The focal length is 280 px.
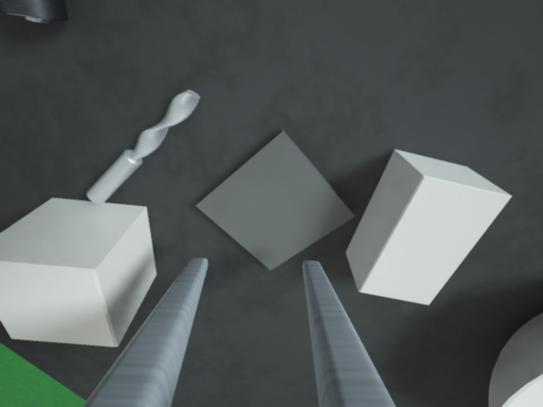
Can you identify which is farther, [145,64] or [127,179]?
[127,179]

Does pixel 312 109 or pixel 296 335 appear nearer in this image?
pixel 312 109

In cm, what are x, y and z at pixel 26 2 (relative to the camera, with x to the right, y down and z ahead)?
(-7.6, -6.3, 8.6)

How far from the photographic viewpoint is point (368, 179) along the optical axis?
5.21 inches

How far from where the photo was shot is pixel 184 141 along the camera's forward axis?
4.92 inches

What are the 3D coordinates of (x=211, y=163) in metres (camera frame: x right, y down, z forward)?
(-0.028, -0.019, 0.130)

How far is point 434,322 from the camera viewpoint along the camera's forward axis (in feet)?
0.60

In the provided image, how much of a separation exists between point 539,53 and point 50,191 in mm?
222

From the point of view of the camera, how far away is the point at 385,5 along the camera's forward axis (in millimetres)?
99

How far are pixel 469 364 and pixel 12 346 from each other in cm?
34.1

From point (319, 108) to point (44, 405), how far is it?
251.9 cm

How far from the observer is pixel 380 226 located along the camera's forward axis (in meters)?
0.12

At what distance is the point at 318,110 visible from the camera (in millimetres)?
117

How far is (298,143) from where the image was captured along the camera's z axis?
0.12 metres

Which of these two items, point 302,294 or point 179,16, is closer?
point 179,16

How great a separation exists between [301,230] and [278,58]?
0.08m

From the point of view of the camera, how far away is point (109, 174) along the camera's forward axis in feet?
0.41
